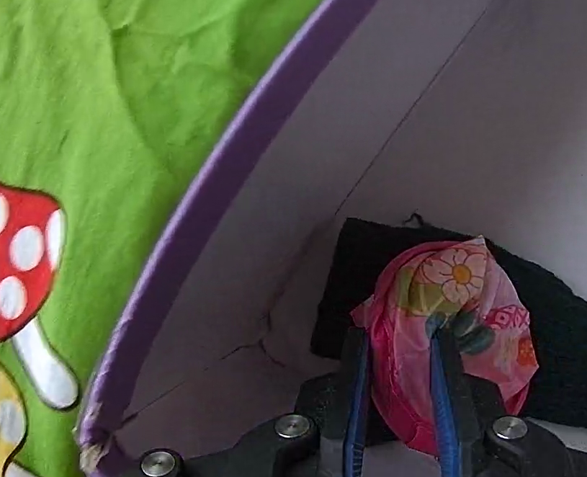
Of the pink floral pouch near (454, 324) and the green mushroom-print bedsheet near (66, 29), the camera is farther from the pink floral pouch.
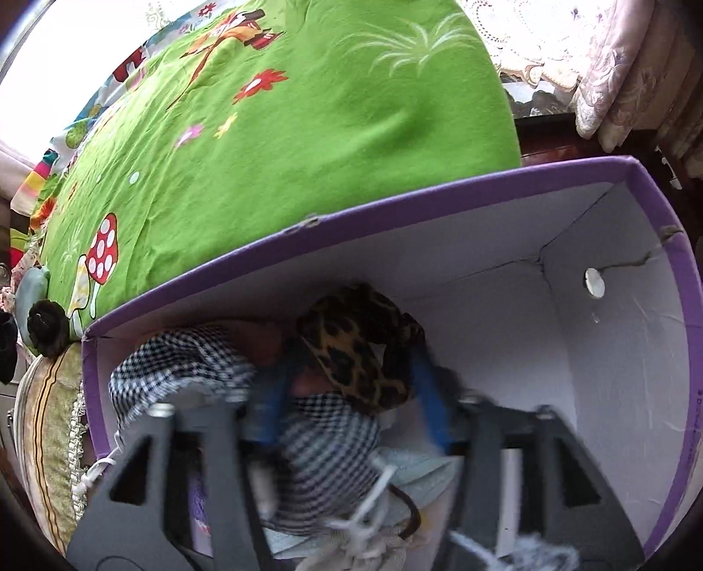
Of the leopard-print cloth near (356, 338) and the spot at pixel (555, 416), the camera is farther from the leopard-print cloth near (356, 338).
